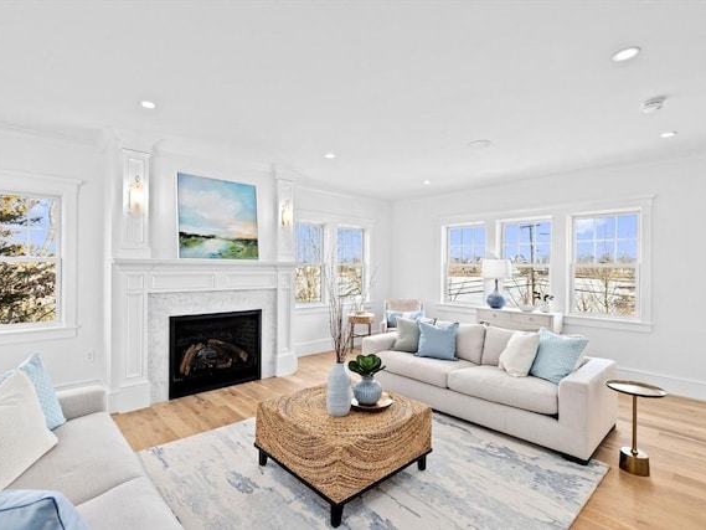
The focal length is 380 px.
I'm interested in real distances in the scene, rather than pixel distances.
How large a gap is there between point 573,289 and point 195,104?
16.3 ft

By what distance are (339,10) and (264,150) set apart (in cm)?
236

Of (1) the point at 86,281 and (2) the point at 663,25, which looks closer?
(2) the point at 663,25

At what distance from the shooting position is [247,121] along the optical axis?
321 centimetres

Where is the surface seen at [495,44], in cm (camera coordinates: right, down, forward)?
(79, -123, 213)

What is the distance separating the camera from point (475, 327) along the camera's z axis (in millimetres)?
3979

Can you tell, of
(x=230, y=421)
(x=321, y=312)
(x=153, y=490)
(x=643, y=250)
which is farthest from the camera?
(x=321, y=312)

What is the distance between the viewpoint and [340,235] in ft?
21.0

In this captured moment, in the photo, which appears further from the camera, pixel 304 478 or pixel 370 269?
pixel 370 269

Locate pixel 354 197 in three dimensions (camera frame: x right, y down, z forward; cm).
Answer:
(1, -115, 648)

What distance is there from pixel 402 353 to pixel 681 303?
123 inches

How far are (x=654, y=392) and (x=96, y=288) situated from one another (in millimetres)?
4935

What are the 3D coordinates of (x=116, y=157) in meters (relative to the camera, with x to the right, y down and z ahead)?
(-2.27, -1.03, 3.54)

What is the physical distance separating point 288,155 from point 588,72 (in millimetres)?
2836

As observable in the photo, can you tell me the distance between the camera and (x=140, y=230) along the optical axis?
11.9 feet

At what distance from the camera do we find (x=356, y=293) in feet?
21.5

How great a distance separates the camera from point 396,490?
7.75 ft

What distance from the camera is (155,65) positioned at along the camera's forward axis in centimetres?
232

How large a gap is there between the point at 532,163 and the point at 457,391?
284cm

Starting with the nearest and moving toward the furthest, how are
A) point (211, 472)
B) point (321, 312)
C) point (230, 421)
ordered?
point (211, 472), point (230, 421), point (321, 312)

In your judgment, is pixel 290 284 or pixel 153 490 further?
pixel 290 284

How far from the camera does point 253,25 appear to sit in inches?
77.1

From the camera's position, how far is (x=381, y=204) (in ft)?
22.8
